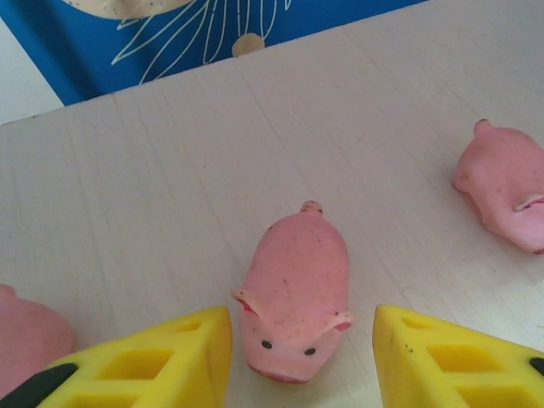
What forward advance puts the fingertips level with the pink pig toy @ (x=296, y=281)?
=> About 0.3 inches.
